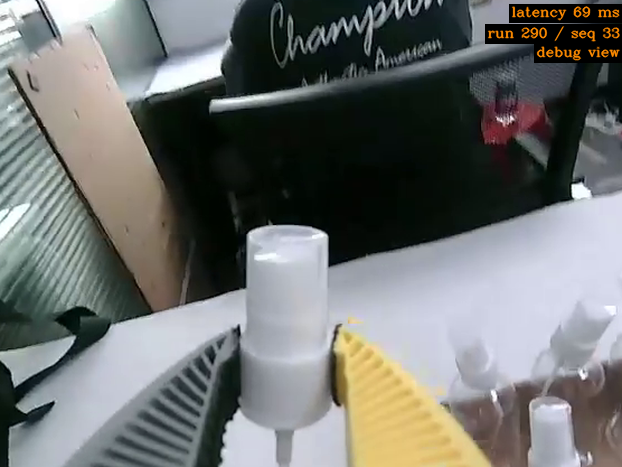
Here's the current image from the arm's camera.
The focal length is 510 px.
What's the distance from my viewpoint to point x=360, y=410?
9.7 cm

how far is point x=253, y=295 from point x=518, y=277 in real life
41.6 cm

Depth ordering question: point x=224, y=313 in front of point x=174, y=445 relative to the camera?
No

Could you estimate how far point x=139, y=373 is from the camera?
45.7 cm

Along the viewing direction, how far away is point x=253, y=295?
11.3 cm

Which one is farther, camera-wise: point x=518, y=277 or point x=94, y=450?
Point x=518, y=277

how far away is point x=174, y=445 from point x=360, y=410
3.5 cm

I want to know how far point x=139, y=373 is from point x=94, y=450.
41.0 cm

